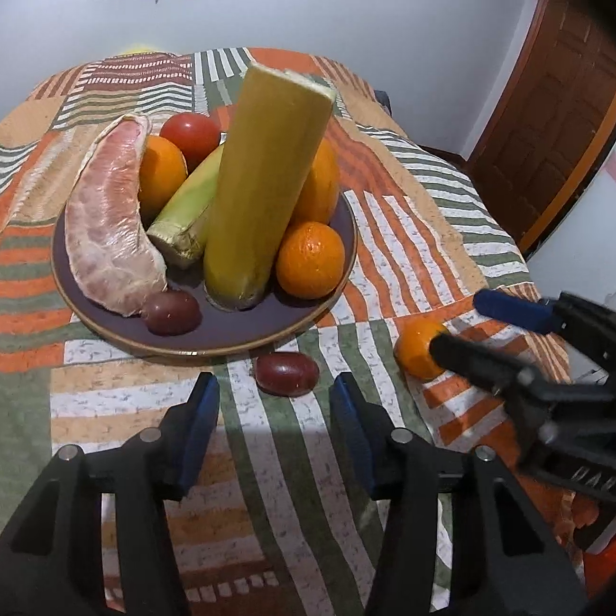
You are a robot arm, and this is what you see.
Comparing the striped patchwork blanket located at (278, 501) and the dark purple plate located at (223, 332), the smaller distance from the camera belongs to the striped patchwork blanket.
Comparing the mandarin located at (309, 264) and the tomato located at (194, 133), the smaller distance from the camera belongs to the mandarin.
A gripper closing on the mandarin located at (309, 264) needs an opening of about 3.2 centimeters.
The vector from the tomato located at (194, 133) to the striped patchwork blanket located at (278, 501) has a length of 21.8 centimeters.
